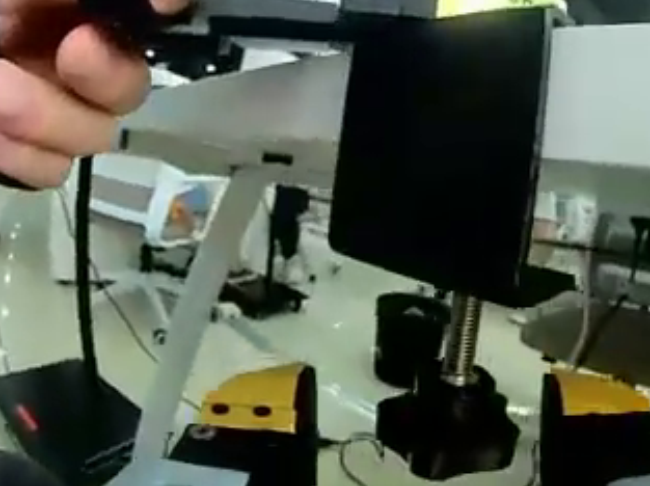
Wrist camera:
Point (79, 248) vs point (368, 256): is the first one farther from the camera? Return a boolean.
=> true
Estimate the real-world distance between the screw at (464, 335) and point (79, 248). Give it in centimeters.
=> Between the screw at (464, 335) and point (79, 248), the distance is 95.0cm.
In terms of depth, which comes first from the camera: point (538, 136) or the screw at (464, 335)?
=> Comparing how far point (538, 136) and the screw at (464, 335) are from the camera, the nearer is point (538, 136).
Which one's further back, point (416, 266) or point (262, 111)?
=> Looking at point (416, 266) and point (262, 111), the one further back is point (262, 111).
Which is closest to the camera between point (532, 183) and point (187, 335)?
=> Of point (532, 183) and point (187, 335), the one in front from the camera's view is point (532, 183).
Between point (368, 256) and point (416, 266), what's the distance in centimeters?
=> The direct distance between point (368, 256) and point (416, 266) works out to 1.4cm.
